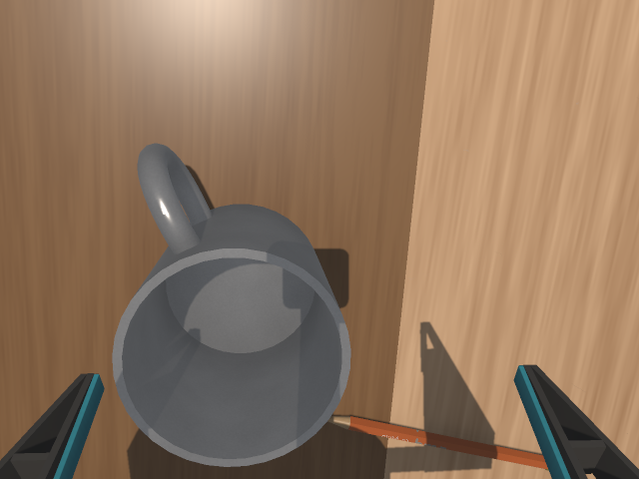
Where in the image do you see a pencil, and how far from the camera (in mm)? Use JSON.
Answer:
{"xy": [438, 441], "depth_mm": 288}

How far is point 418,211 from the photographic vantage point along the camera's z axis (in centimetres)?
26.6

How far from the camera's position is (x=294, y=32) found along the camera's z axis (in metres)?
0.24

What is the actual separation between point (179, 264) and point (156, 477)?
169mm

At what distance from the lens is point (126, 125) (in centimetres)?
24.1

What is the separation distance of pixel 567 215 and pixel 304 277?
169 millimetres

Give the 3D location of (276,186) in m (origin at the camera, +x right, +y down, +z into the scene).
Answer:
(-0.021, -0.025, 0.255)

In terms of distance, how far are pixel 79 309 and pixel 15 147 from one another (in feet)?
0.26

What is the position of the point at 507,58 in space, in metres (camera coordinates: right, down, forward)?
(0.089, -0.086, 0.254)

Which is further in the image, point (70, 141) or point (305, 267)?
point (70, 141)

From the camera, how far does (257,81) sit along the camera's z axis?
0.24 meters

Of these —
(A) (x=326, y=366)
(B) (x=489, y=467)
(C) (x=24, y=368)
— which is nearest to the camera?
(A) (x=326, y=366)

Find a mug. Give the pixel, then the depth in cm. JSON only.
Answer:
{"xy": [228, 328], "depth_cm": 26.4}

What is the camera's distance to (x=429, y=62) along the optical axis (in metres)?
0.25

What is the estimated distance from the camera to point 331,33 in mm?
243

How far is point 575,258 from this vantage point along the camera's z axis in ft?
0.92

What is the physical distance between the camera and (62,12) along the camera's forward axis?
0.23m

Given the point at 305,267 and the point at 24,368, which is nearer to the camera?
the point at 305,267

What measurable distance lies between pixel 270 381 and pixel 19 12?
0.19 m
